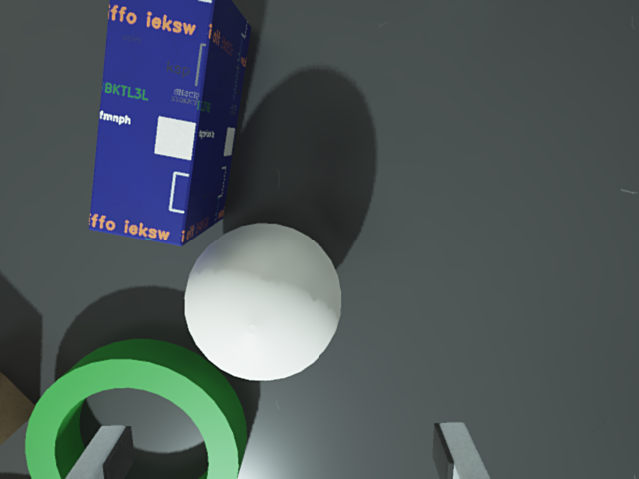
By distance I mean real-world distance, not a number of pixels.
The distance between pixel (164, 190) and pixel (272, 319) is 6.0 cm.
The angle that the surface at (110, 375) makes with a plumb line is 90°.
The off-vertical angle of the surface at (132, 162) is 90°.
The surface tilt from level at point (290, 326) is 23°.
